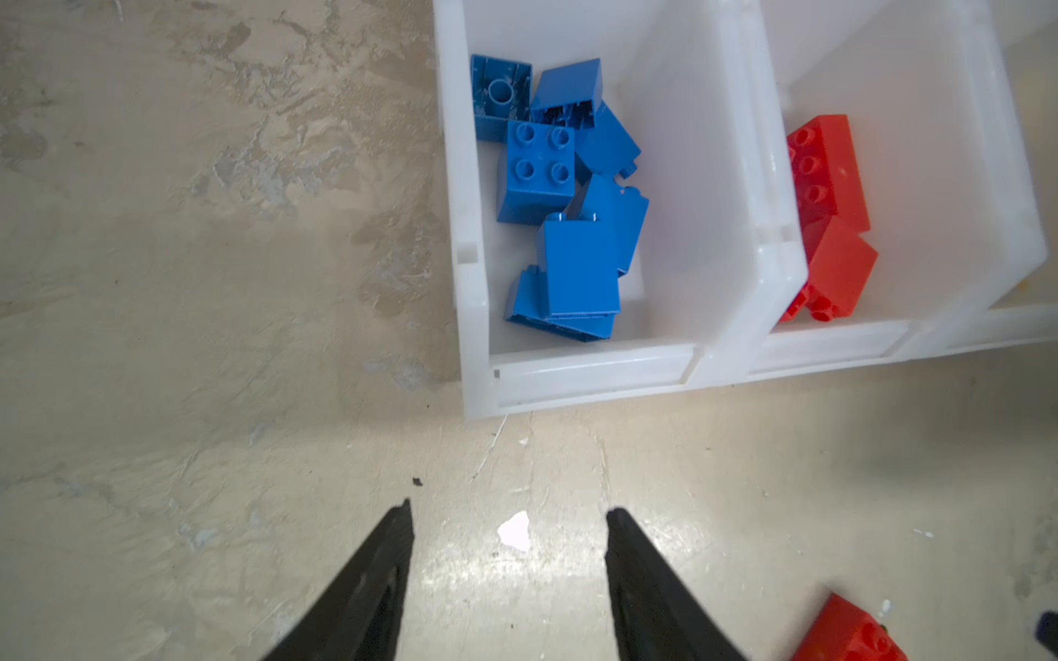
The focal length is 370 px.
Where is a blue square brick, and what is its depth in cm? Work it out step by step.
Position in the image: (567, 102)
Edges: (536, 91), (602, 94)
Span in the image = √((602 - 536)² + (94 - 91)²) = 66 px
Actual span ≈ 3.3 cm
Depth = focal length × actual span / span in the image = 370 × 3.3 / 66 = 18.5 cm
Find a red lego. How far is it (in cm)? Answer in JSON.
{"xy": [846, 637], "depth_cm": 19.1}
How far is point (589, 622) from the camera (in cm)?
18.9
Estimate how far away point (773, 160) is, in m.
0.143
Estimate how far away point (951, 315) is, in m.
0.176
